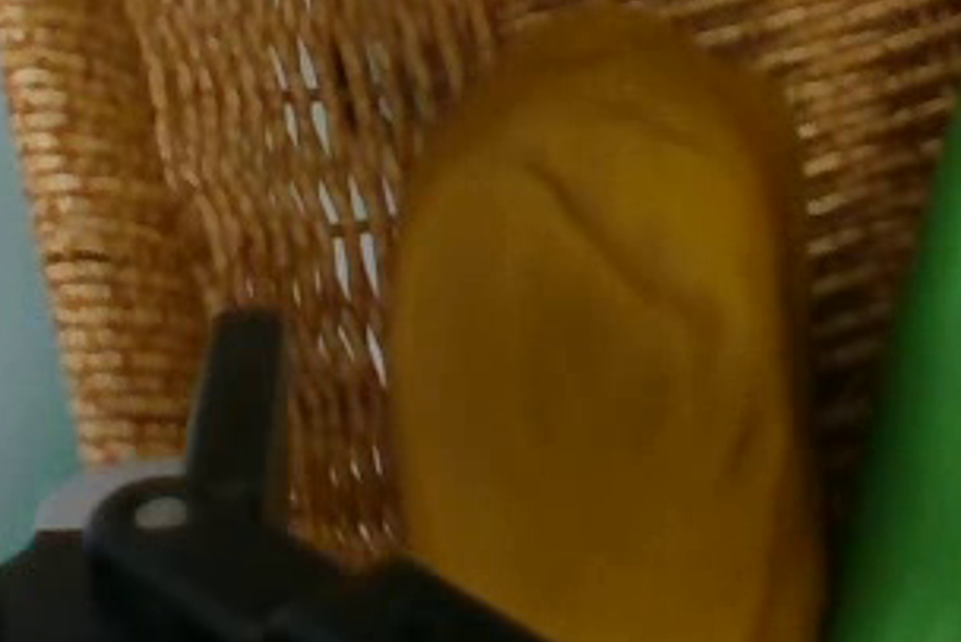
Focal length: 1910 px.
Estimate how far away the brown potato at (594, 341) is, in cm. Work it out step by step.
True size ≈ 4.9 cm
Edges: (386, 356), (802, 328)
Apparent size = sqrt((802 - 386)^2 + (356 - 328)^2) = 417 px
Distance from the camera = focal length * true size / apparent size = 1910 * 4.9 / 417 = 22.4 cm
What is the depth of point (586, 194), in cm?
22.0
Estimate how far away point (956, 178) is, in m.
0.237
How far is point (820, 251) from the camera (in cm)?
26.2
